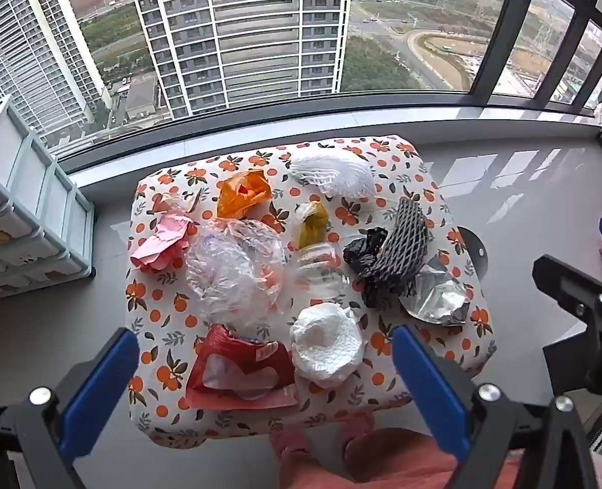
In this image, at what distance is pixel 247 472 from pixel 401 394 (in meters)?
0.76

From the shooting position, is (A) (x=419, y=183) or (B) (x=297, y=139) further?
(B) (x=297, y=139)

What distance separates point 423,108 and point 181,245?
4.872 ft

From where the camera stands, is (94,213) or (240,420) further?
(94,213)

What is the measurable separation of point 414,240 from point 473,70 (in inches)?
67.32

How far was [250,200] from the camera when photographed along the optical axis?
0.52 meters

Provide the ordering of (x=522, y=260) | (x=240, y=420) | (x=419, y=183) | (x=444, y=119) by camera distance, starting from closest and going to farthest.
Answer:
(x=240, y=420), (x=419, y=183), (x=522, y=260), (x=444, y=119)

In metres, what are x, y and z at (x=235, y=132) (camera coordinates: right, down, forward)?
(-0.279, -0.495, 1.285)

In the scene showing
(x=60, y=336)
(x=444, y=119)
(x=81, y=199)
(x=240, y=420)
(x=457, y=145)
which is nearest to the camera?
(x=240, y=420)

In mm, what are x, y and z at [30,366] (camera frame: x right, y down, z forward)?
(-1166, 551, 895)

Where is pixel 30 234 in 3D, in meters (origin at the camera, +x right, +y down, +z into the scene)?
(-0.909, -0.035, 0.757)

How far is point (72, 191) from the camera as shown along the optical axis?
1046mm

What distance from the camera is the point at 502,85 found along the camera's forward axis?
1607 mm

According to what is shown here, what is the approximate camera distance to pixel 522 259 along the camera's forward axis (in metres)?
1.28

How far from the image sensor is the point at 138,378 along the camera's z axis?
1.370ft

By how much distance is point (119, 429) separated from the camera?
0.85 m

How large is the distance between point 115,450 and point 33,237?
83.9 centimetres

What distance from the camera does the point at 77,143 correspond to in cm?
122.5

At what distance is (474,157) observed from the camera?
1572mm

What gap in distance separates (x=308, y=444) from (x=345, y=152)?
0.92 metres

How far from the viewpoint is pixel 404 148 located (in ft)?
2.22

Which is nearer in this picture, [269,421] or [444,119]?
[269,421]

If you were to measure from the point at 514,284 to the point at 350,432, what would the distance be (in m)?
1.01
